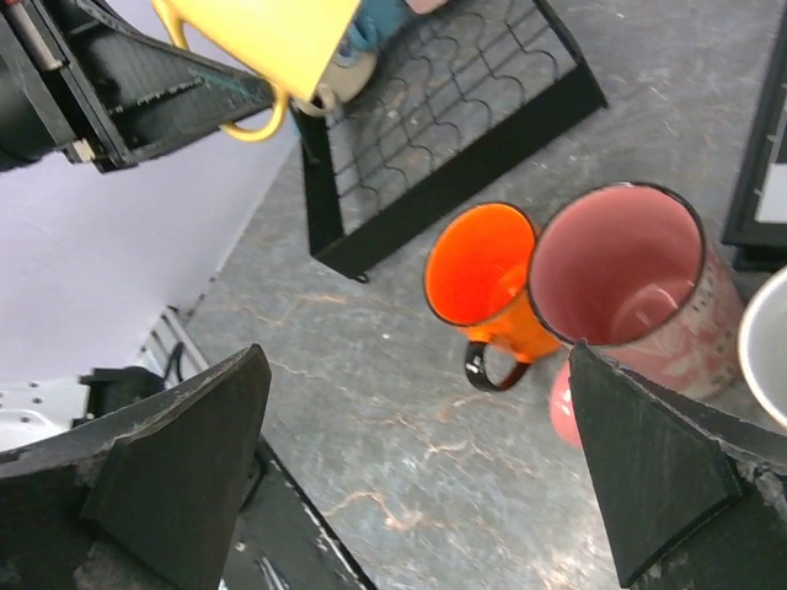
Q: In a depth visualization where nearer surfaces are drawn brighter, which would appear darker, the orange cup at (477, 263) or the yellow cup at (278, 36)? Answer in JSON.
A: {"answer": "the orange cup"}
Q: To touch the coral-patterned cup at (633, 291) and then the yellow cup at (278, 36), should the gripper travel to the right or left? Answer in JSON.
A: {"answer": "left"}
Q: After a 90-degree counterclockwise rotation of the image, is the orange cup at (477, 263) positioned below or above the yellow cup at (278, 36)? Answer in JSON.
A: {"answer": "above"}
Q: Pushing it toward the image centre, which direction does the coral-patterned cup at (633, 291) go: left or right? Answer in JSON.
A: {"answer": "left"}
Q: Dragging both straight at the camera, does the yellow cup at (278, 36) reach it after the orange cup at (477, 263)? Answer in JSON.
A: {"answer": "no"}
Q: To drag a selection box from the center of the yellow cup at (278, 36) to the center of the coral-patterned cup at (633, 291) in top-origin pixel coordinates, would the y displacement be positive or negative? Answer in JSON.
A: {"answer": "positive"}
